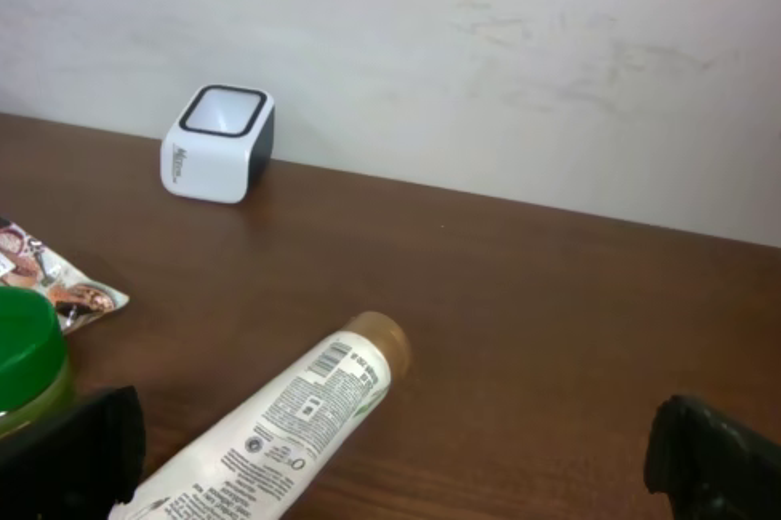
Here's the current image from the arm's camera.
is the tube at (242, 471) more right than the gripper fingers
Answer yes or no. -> no
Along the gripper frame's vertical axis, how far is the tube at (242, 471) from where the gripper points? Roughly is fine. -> You'd move 12 centimeters down.
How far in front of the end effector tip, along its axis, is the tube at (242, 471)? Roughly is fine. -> I'd say 9 centimeters.
